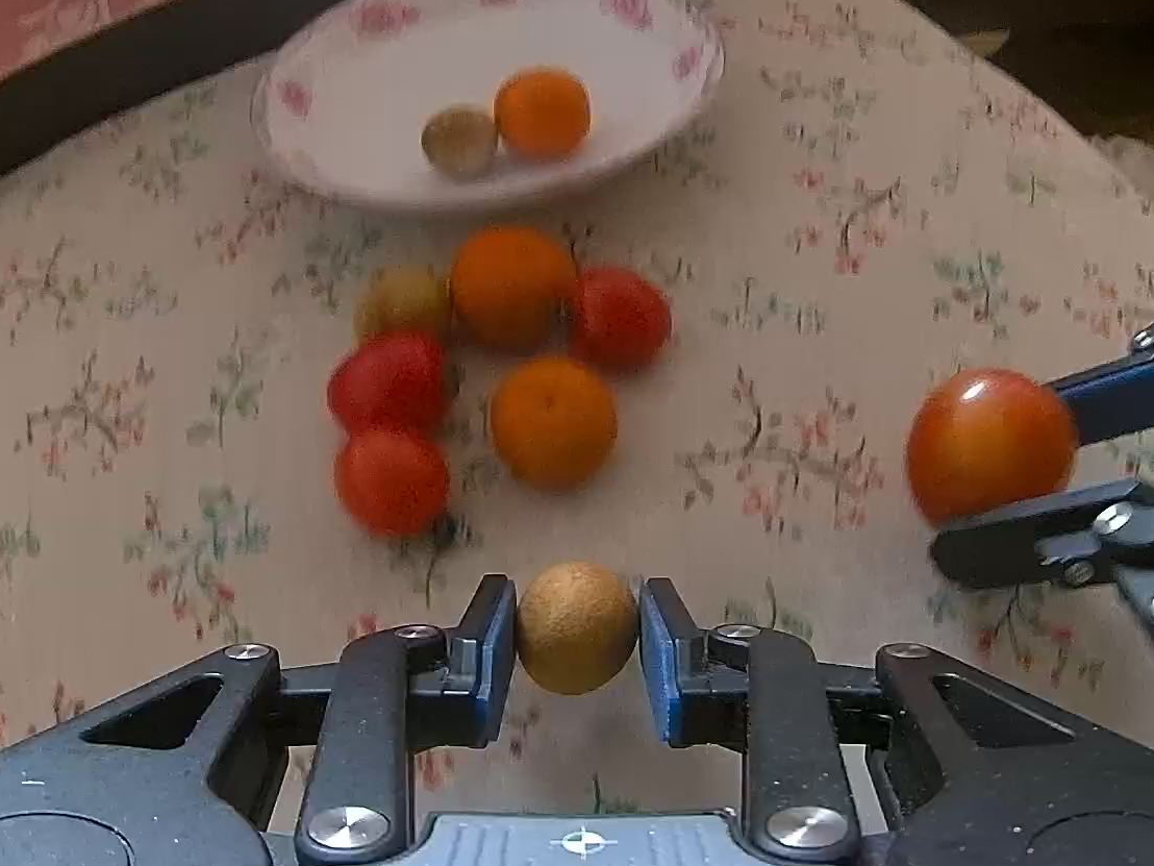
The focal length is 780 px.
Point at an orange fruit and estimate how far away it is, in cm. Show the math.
Position in the image: (552, 406)
Edges: (553, 357), (553, 489)
Size in pixels = 489 - 357 = 132 px
Actual size ≈ 3.3 cm
Depth = focal length × actual size / size in pixels = 780 × 3.3 / 132 = 19.5 cm
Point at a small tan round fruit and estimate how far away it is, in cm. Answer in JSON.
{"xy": [575, 623], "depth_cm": 14.1}
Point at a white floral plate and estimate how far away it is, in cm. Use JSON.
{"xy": [350, 92], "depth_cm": 29.6}
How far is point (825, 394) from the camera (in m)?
0.217
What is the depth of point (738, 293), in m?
0.240
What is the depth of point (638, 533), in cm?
19.5
